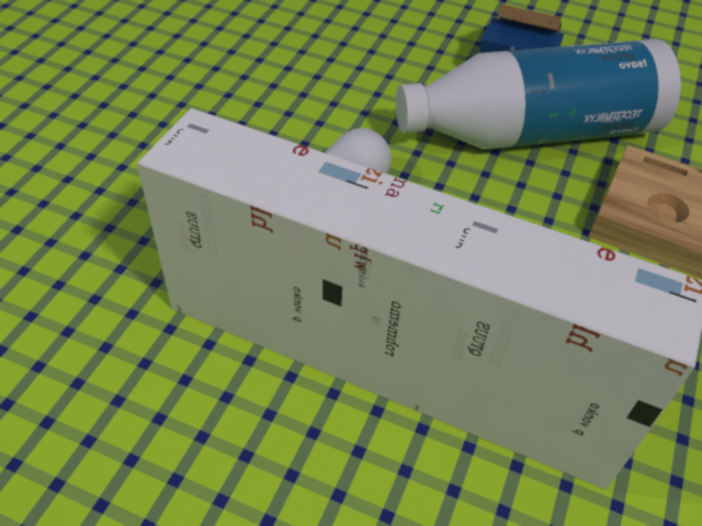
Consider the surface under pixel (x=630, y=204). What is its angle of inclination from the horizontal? 0°.
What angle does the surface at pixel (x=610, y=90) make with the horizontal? 51°.
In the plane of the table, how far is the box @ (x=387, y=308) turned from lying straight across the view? 25°.
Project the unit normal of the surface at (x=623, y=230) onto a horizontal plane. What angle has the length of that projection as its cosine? 1°.
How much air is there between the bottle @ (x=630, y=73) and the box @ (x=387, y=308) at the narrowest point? 124 mm.
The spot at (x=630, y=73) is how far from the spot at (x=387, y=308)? 254 mm.
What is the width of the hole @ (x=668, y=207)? 24 mm.
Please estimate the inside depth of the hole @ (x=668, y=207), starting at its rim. 9 mm.
